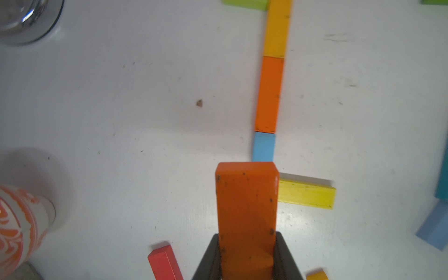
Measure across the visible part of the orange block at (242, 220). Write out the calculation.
Physical size ≈ 2.5 cm
Edges: (218, 220), (275, 220)
Size in pixels = 275 - 218 = 57 px
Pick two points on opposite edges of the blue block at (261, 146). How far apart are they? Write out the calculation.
Physical size ≈ 2.7 cm
Edges: (253, 146), (274, 148)
Size in pixels = √((274 - 253)² + (148 - 146)²) = 21 px
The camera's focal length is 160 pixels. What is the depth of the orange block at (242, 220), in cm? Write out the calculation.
Distance from the camera = focal length × physical size / size in pixels = 160 × 2.5 / 57 = 7.0 cm
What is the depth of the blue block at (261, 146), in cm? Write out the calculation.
Distance from the camera = focal length × physical size / size in pixels = 160 × 2.7 / 21 = 20.6 cm
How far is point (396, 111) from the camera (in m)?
0.212
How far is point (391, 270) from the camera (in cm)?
23.0
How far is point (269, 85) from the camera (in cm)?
20.1
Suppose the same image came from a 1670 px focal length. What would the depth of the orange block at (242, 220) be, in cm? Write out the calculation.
Distance from the camera = focal length × physical size / size in pixels = 1670 × 2.5 / 57 = 73.2 cm
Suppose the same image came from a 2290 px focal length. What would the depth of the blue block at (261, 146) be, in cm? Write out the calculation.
Distance from the camera = focal length × physical size / size in pixels = 2290 × 2.7 / 21 = 294.4 cm
